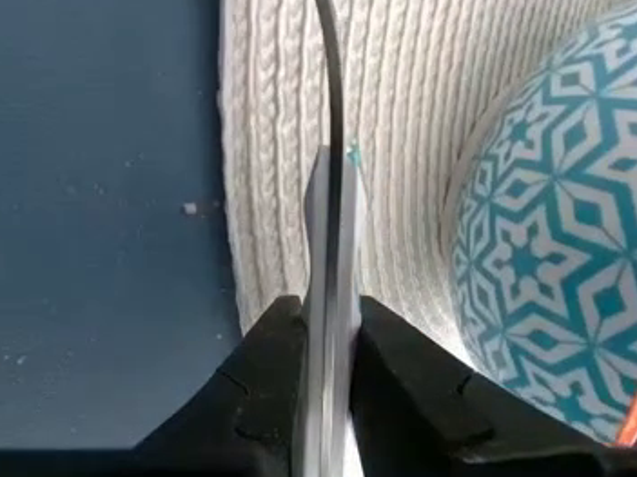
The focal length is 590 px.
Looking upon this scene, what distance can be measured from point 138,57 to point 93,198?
0.83 inches

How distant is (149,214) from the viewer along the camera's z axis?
0.091 m

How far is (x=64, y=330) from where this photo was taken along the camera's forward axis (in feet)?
0.286

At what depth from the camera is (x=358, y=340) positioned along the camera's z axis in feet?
0.290

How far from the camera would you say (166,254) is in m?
0.097

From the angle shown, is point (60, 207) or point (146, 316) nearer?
point (60, 207)

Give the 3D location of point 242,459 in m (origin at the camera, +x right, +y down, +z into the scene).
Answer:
(-0.005, 0.013, 0.035)

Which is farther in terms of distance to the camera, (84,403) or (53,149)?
(84,403)

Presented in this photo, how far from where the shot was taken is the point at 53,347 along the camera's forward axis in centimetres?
8.7

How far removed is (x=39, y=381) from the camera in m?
0.088

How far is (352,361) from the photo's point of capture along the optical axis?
89 mm

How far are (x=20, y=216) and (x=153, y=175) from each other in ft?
0.068

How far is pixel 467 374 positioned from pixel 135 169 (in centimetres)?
5.4

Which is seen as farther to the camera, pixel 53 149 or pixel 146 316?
pixel 146 316

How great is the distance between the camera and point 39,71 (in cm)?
7.0

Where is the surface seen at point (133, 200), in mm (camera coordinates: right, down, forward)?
(-28, -6, 87)

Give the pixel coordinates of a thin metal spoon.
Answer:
(334, 78)
